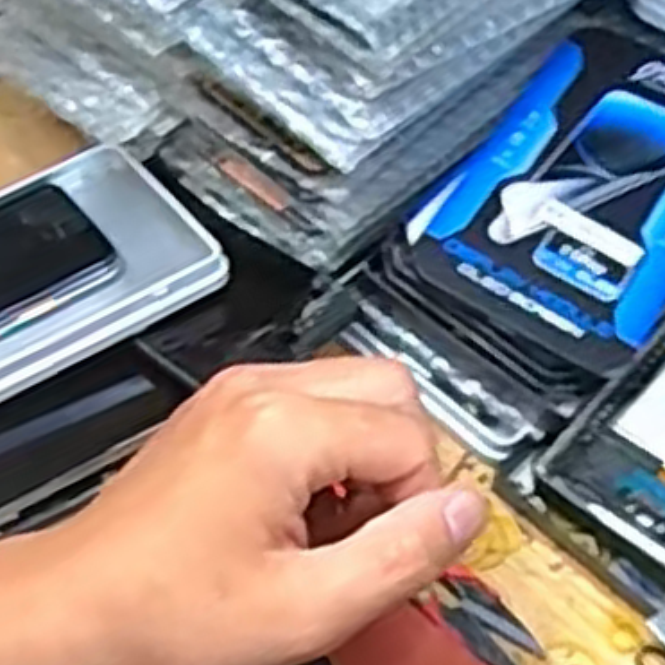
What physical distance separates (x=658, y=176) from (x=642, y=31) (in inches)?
3.78

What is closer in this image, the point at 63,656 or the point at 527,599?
the point at 63,656

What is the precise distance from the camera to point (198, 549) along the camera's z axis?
13.17 inches

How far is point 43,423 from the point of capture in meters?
0.461

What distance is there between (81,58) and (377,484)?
0.793 feet

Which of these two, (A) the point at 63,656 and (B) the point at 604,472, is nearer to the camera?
(A) the point at 63,656

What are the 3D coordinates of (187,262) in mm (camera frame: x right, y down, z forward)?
(-57, -27, 465)

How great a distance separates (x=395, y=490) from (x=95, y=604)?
0.299ft

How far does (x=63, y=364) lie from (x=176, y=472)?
0.116m

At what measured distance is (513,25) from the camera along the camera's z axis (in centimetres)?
46.6

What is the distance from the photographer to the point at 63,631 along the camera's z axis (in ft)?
1.101

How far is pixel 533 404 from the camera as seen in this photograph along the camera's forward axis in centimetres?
46.6

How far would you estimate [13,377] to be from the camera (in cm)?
43.8

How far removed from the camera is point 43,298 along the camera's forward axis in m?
0.459

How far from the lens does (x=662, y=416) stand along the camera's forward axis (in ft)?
1.508

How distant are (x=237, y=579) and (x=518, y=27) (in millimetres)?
249

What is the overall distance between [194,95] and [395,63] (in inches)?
4.14

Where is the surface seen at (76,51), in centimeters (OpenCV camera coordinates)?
(-10.9, -11.9, 49.4)

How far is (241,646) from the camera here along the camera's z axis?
0.334m

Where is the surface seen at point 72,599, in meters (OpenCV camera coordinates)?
(-0.072, 0.074, 0.336)
